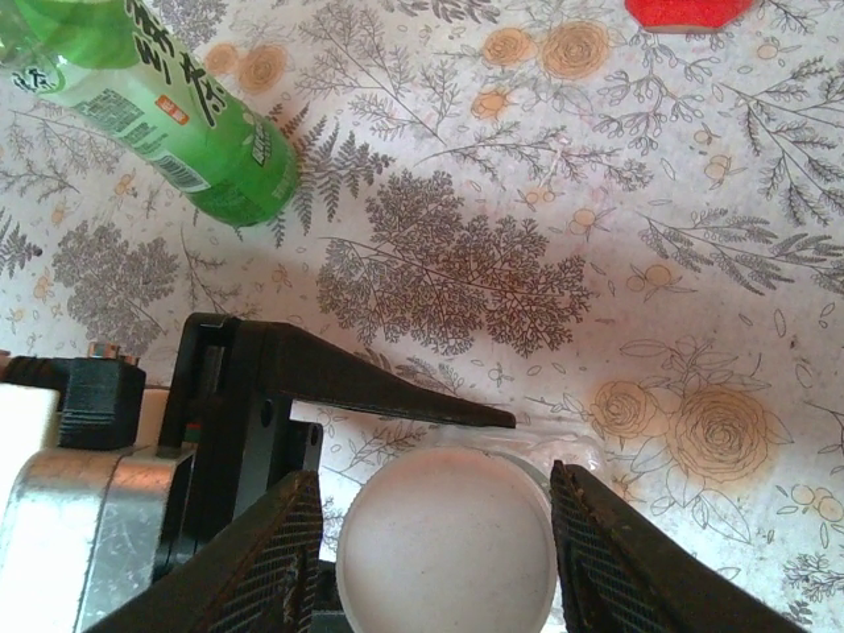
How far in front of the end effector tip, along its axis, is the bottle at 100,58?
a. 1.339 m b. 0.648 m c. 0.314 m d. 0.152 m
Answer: d
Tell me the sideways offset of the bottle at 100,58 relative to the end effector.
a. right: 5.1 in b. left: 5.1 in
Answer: b
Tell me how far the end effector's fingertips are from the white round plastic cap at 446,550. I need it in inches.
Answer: 0.4 in
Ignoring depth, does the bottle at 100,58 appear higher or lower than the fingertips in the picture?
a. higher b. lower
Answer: a
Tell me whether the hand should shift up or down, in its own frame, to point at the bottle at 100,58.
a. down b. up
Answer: b
